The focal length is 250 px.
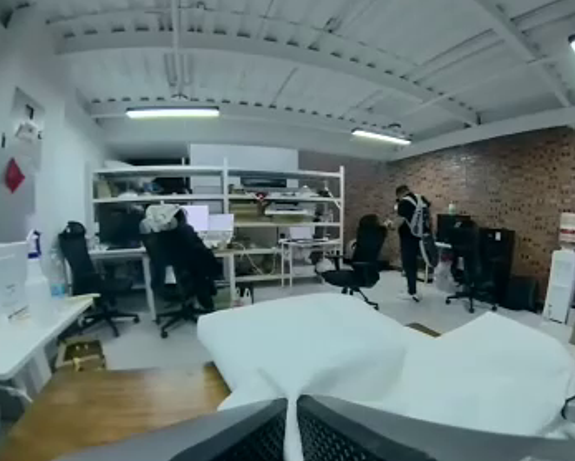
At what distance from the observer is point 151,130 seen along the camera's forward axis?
3.603 m

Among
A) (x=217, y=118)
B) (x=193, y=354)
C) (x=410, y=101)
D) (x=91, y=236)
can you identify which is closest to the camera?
(x=193, y=354)

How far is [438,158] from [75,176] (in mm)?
5532

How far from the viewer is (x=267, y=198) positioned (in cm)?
372.7

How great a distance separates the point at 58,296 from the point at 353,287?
247.5cm

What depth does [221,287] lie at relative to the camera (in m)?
3.065

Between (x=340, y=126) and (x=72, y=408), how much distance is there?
4659 mm

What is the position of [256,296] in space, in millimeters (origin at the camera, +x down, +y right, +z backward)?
(885, -427, -3275)

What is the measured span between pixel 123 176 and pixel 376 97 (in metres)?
3.821

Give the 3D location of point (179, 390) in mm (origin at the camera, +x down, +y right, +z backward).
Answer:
(304, -209, -397)

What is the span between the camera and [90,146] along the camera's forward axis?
9.739 ft

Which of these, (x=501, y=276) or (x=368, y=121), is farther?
(x=368, y=121)

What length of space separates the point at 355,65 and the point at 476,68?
139.5 cm

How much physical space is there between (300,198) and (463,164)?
275.4cm

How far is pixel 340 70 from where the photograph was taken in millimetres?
2497

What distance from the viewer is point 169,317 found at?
2.330 meters

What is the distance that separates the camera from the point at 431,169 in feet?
13.903

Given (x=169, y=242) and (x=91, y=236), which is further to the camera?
(x=91, y=236)

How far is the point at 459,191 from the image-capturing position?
3718 mm

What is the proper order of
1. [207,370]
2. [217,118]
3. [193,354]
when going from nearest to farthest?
1. [207,370]
2. [193,354]
3. [217,118]

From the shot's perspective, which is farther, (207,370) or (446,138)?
(446,138)

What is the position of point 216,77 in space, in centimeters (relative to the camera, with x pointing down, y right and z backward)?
(-192.7, -86.3, -285.6)

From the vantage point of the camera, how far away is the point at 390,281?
4.115 metres
